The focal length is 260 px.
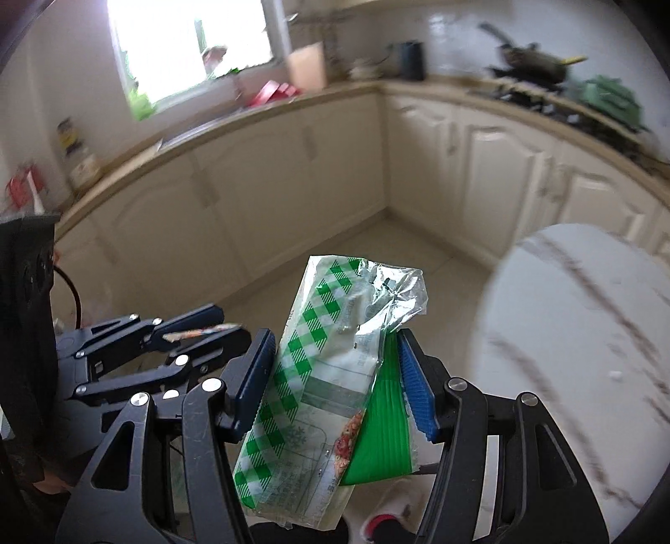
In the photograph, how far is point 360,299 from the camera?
0.124 meters

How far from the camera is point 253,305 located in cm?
121.9

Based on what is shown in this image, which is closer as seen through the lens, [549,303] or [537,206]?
[549,303]

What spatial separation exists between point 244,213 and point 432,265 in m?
0.920

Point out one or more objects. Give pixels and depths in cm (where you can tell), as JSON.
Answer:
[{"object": "round white marble table", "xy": [578, 335]}, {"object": "green-and-white checked plastic package", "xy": [331, 360], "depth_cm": 10.4}, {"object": "wrapper", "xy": [201, 333]}]

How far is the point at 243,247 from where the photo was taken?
1063 millimetres

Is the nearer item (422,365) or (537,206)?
(422,365)

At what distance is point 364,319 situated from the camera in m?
0.116

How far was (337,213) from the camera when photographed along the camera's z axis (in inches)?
50.25

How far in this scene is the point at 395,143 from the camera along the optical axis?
3.650ft

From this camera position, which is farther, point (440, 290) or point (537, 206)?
point (440, 290)

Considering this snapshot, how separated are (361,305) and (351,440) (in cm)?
6.2

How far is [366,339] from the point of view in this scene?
11.0 cm

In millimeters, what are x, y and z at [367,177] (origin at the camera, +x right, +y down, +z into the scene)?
(179, -461, 1248)

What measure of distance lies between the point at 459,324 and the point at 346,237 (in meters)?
0.762

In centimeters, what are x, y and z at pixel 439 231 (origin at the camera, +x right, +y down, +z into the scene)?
(54.4, -19.0, 122.5)

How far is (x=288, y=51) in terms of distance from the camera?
1.099 m

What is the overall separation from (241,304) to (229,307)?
6.6cm
